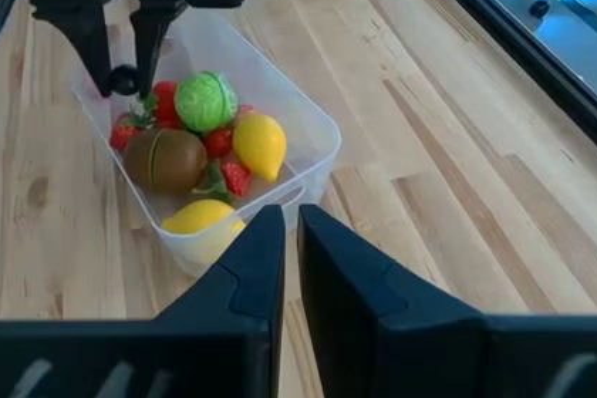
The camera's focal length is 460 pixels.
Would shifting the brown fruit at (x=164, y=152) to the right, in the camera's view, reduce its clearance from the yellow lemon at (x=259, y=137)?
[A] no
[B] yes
[B] yes
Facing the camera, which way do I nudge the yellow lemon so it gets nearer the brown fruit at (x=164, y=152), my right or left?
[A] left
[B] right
[B] right
